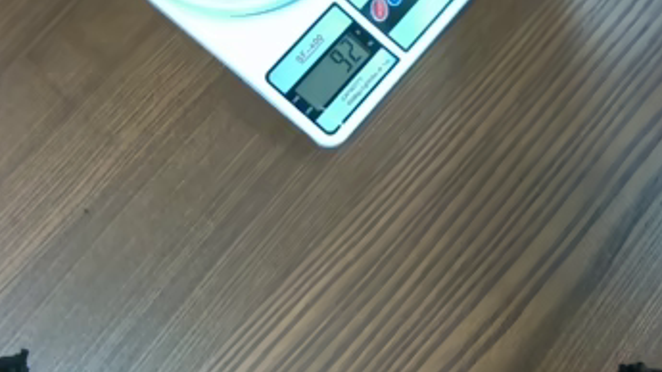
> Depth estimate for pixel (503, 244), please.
Approximately 38.3 centimeters
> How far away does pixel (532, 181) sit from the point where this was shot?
Approximately 39.1 centimeters
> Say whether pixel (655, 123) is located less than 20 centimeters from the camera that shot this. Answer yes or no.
No
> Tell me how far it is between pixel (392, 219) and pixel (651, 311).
Approximately 16.8 centimeters
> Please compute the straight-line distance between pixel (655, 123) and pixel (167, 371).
Approximately 34.2 centimeters
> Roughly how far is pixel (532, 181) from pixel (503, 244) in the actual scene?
Approximately 4.5 centimeters
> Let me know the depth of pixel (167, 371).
Approximately 36.4 centimeters
